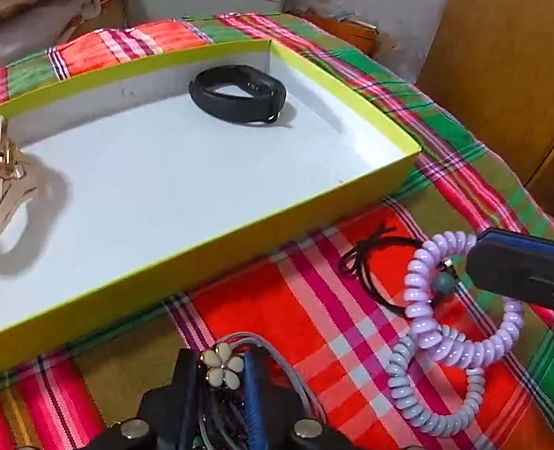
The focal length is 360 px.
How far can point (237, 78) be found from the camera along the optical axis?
25.5cm

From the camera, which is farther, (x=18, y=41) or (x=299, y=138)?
(x=18, y=41)

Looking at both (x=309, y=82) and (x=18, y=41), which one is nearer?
(x=309, y=82)

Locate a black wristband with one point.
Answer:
(239,94)

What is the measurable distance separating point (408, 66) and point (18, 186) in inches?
58.53

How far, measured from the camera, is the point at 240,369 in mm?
112

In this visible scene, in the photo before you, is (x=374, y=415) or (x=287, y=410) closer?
(x=287, y=410)

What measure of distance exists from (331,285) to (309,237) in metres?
0.03

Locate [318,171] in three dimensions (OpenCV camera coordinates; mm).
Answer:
(25, -31, 212)

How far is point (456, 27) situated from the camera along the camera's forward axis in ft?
3.35

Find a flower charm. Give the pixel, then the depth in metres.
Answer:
(223, 365), 0.111 metres

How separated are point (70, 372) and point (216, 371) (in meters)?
0.06

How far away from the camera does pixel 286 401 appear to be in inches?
3.44

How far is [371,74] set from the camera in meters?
0.32

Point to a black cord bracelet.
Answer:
(377, 266)

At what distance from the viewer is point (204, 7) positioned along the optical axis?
77.1 centimetres

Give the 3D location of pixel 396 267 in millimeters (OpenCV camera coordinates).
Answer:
(62, 21, 180)

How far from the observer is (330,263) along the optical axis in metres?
0.17

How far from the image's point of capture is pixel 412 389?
132 mm

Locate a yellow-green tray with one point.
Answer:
[131, 273]

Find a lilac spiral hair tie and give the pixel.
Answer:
[454,314]

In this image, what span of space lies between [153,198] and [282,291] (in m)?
0.08
